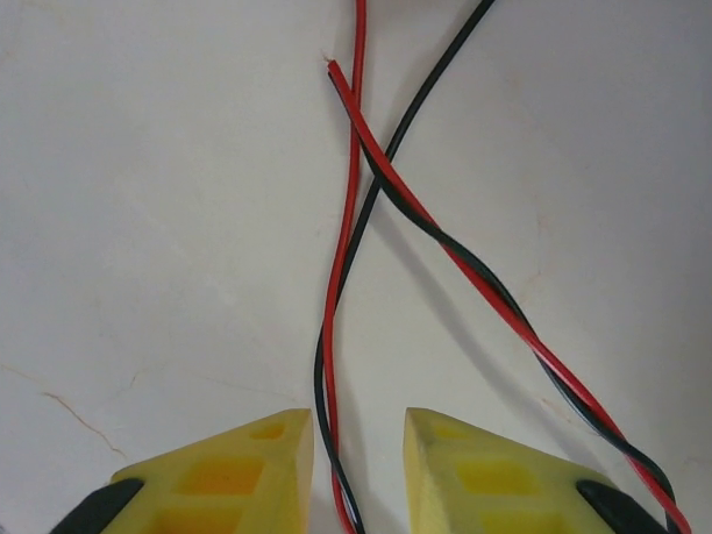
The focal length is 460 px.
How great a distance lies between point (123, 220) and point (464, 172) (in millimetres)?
122

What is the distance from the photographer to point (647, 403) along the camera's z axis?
15.7cm

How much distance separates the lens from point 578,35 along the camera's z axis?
139 mm

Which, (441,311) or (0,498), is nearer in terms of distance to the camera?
(441,311)

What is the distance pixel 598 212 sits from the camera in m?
0.148

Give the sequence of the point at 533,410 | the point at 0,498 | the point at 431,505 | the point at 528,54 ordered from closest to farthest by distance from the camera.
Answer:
the point at 431,505 < the point at 528,54 < the point at 533,410 < the point at 0,498

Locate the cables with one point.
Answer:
(354, 171)

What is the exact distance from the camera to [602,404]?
0.159m

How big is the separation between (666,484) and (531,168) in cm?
11.8

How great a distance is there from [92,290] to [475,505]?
162mm

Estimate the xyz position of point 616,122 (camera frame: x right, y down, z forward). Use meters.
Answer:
(0.081, -0.045, 0.142)

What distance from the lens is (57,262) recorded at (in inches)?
6.71

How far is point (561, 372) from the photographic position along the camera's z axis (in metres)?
0.152

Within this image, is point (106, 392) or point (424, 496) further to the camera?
point (106, 392)

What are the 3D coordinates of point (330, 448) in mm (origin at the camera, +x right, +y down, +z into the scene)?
(-9, 68, 170)

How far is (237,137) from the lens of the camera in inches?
6.12

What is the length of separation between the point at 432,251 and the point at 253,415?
0.091 m

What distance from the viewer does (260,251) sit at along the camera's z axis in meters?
0.162
